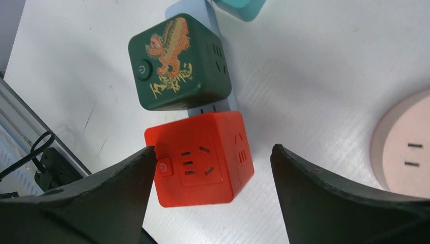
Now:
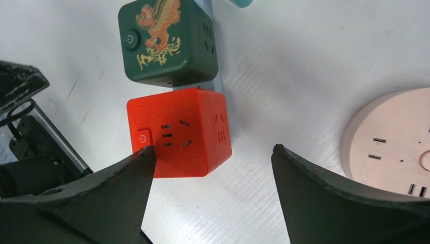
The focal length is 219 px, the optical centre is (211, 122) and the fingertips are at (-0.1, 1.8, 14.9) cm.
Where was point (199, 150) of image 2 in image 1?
[222, 175]
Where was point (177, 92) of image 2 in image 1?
[193, 118]
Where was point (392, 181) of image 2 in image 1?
out of view
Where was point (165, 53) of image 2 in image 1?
[178, 79]
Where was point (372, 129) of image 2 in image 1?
[405, 134]
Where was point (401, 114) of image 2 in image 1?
out of view
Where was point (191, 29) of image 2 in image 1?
[201, 53]
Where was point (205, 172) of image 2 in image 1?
[231, 197]
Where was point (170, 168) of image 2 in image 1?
[194, 195]
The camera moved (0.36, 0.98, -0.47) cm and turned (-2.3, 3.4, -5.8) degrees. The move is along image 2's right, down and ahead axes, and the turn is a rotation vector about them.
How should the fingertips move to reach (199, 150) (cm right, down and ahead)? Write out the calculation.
Match in image 1: (222, 175)
Lens distortion: small
With the camera's turn undone = (222, 175) rotated by (2.3, -3.4, 5.8) degrees = (204, 166)
Disparity in y = 166 - 150 = 16 px
Pixels from centre = 166 - 122 = 44 px
Depth = (focal length * move down - pixels from centre * move ahead) / disparity = (219 * 0.98 - 44 * (-0.47)) / 16 = (214.62 - (-20.68)) / 16 = 235.3 / 16 = 14.7 cm
Right of the camera = (x - centre x) * depth / focal length = (199 - 211) * 14.7 / 219 = -0.8 cm
Down from the camera = (y - centre y) * depth / focal length = (150 - 122) * 14.7 / 219 = 1.9 cm
From the fingertips = (right, down, depth) - fingertips = (-0.8, 1.9, 14.7) - (-0.1, 1.8, 14.9) = (-0.7, 0.1, -0.2) cm
Between the fingers? yes
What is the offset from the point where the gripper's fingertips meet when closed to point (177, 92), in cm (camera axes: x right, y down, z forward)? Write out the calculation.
Match in image 1: (193, 118)
Lens distortion: small
With the camera's turn undone = (193, 118) rotated by (2.3, -3.4, 5.8) degrees = (181, 107)
Disparity in y = 107 - 92 = 15 px
Pixels from centre = 107 - 122 = -15 px
Depth = (focal length * move down - pixels from centre * move ahead) / disparity = (219 * 0.98 - (-15) * (-0.47)) / 15 = (214.62 - 7.05) / 15 = 207.57 / 15 = 13.8 cm
Right of the camera = (x - centre x) * depth / focal length = (177 - 211) * 13.8 / 219 = -2.1 cm
Down from the camera = (y - centre y) * depth / focal length = (92 - 122) * 13.8 / 219 = -1.9 cm
From the fingertips = (right, down, depth) - fingertips = (-2.1, -1.9, 13.8) - (-0.1, 1.8, 14.9) = (-2.0, -3.7, -1.1) cm
Between the fingers? no
